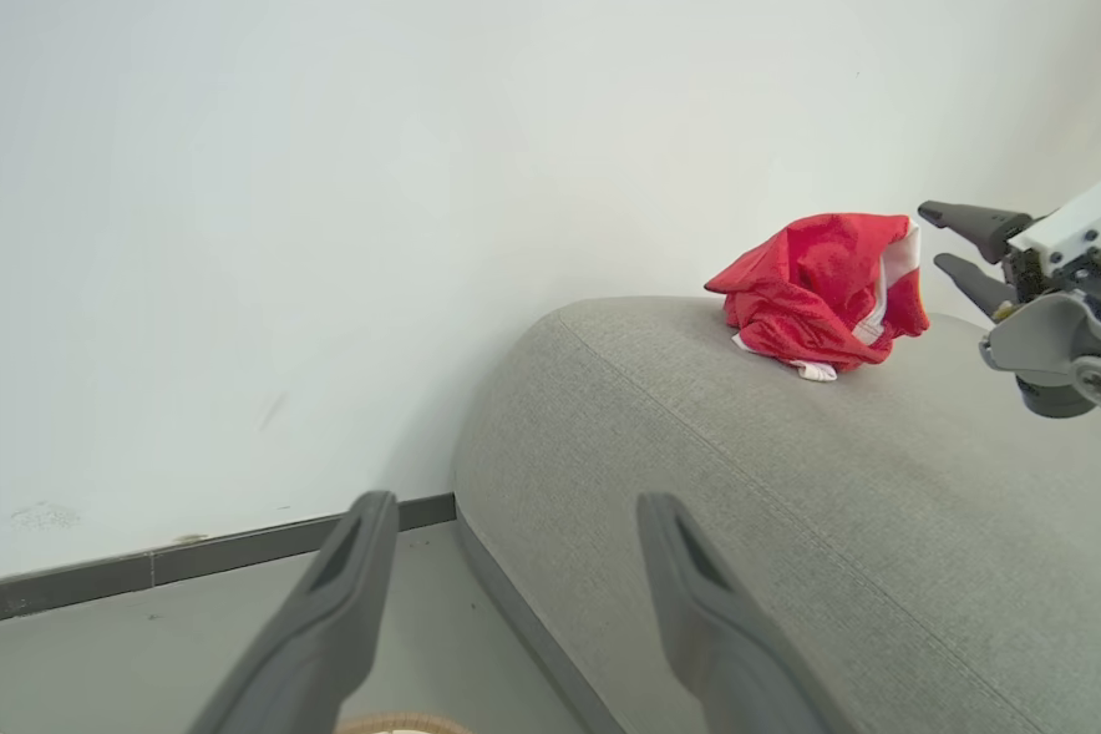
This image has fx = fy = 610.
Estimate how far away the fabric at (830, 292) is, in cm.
47.7
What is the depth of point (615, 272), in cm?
63.8
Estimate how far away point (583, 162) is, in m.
0.526
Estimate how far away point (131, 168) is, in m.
0.353
